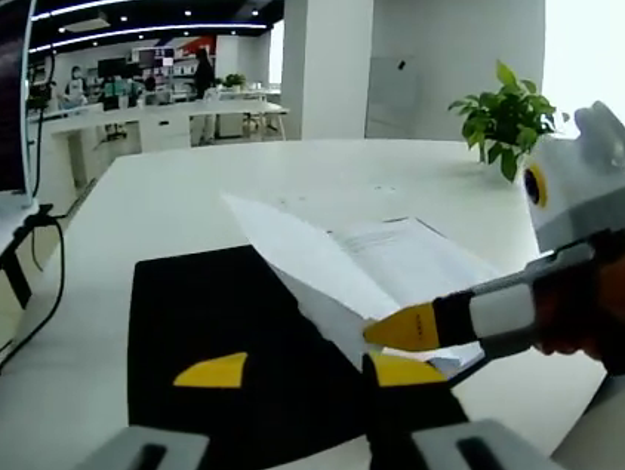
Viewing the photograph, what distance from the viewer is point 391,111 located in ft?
11.366

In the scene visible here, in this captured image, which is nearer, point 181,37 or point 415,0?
point 415,0

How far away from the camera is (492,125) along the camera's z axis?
807 millimetres

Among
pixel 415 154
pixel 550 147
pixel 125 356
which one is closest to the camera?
pixel 550 147

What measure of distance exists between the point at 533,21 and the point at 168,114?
10.269ft

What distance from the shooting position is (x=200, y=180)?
72.0cm

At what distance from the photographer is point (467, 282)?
37.6cm

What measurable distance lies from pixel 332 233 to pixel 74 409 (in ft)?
1.383

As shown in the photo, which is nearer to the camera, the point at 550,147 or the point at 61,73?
the point at 550,147

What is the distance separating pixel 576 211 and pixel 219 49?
23.580ft

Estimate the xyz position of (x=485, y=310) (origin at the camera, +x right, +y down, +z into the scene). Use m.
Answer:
(0.079, 0.036, 0.125)

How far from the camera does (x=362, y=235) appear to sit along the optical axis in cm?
48.5

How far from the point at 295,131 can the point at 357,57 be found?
1.009m

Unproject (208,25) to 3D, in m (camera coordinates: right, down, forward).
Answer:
(-2.286, -4.517, 5.409)

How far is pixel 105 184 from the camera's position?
26.84 inches

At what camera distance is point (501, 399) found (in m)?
0.228

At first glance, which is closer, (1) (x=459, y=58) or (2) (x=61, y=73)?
(1) (x=459, y=58)

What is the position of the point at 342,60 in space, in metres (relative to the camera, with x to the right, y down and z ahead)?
(0.305, -1.706, 2.707)

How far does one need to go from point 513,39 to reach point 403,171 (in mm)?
2339

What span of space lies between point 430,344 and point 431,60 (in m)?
3.456

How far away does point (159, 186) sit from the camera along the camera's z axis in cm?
68.1

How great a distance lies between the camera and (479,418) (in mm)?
214

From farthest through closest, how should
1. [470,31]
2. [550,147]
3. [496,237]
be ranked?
[470,31]
[496,237]
[550,147]
